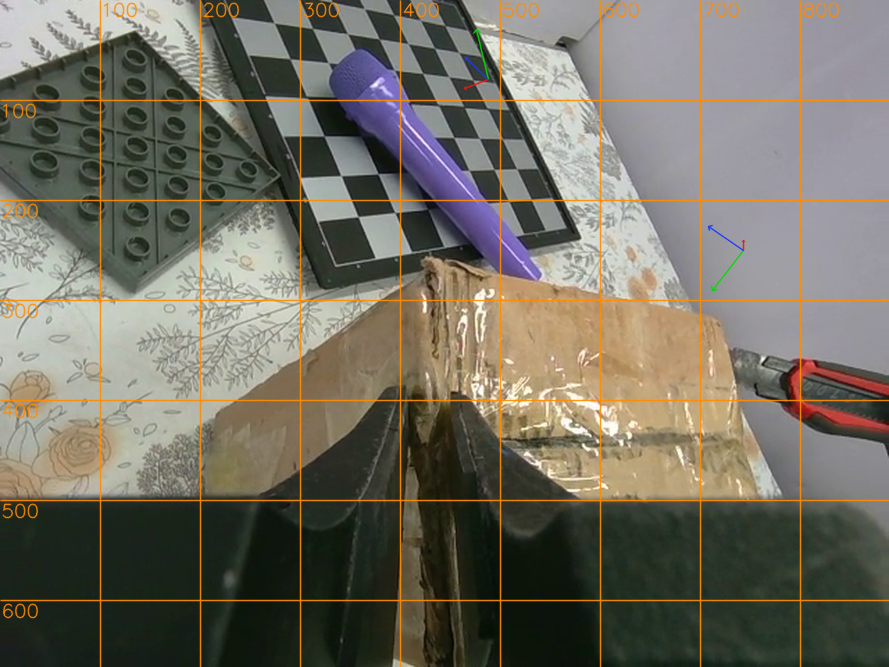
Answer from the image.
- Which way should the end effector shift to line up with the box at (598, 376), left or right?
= right
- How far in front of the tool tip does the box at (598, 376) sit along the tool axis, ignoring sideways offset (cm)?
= 2.8
